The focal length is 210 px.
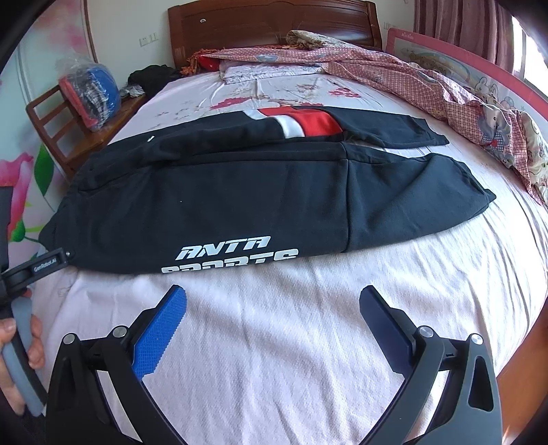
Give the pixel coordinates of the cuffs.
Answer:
(472,195)

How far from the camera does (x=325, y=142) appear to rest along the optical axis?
11.99 inches

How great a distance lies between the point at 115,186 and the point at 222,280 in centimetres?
26.2

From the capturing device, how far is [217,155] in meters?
0.302

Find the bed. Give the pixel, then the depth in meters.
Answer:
(308,342), 0.156 meters

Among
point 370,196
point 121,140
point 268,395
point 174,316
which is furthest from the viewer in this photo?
point 121,140

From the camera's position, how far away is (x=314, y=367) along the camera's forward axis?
143 millimetres

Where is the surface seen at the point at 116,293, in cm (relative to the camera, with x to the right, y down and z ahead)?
(-17.9, 7.3, 18.4)

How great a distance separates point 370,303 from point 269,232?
135 millimetres

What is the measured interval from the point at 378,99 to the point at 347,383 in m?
0.686

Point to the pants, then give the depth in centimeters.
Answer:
(219, 195), 25.7 centimeters

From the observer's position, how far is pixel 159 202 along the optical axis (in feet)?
0.841

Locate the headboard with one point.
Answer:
(274, 27)

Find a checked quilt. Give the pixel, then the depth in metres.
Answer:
[427,85], 0.426 metres

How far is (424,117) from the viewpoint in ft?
1.438

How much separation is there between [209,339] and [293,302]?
0.269 feet

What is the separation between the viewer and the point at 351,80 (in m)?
0.639

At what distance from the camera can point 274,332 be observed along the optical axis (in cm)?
16.2

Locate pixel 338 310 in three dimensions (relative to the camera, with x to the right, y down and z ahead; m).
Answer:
(0.056, 0.071, 0.170)

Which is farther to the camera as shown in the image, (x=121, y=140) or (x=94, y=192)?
(x=121, y=140)

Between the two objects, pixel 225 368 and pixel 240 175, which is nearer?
pixel 225 368

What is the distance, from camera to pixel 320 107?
1.396 feet
